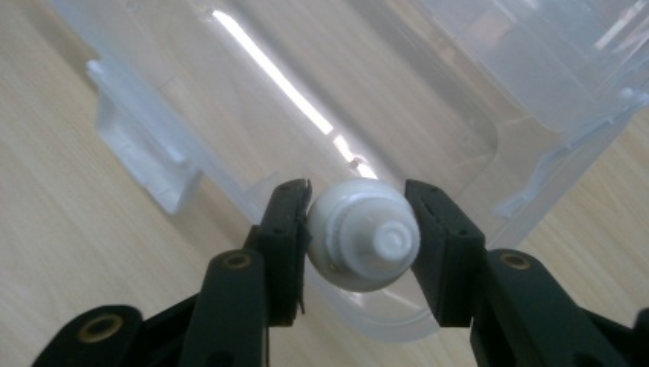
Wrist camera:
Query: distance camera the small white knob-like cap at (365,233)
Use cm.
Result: Approx. 7.4cm
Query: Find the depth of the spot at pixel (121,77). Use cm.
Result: Approx. 15.0cm
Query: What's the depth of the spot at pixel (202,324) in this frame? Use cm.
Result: Approx. 5.3cm
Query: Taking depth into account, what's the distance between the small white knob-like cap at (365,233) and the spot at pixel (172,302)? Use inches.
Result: Approx. 8.1in
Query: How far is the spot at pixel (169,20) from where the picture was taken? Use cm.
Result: Approx. 24.9cm
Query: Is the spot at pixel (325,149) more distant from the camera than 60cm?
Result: No
